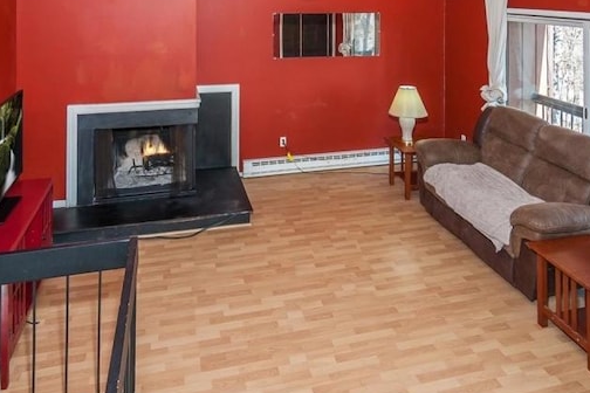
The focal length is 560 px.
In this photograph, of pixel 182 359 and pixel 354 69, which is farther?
pixel 354 69

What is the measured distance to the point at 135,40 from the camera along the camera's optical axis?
4777mm

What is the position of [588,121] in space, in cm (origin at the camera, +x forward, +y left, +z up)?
(458, -239, 62)

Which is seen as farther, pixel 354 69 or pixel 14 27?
pixel 354 69

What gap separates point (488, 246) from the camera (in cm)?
403

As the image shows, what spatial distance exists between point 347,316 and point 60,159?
2945 millimetres

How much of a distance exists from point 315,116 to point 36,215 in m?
3.64

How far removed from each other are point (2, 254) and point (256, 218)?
323 centimetres

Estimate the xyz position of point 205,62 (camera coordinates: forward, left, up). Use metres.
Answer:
(6.01, 0.97, 1.45)

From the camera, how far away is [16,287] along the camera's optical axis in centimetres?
303

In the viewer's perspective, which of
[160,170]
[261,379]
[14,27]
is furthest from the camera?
[160,170]

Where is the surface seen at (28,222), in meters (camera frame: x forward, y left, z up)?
(3.30, 1.59, -0.16)

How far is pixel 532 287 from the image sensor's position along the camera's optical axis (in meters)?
3.55

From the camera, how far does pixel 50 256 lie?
2019mm

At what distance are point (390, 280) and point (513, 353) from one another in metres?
1.05

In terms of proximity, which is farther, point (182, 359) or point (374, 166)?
point (374, 166)

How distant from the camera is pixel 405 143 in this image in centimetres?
562

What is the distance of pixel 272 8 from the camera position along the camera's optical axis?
6.08 meters

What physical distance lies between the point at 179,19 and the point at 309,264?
2.45 meters

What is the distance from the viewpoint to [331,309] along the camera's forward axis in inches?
140

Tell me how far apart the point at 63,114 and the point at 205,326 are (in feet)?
8.18

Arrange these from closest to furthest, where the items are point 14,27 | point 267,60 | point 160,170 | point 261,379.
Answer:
point 261,379, point 14,27, point 160,170, point 267,60

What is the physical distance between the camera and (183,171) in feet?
17.2
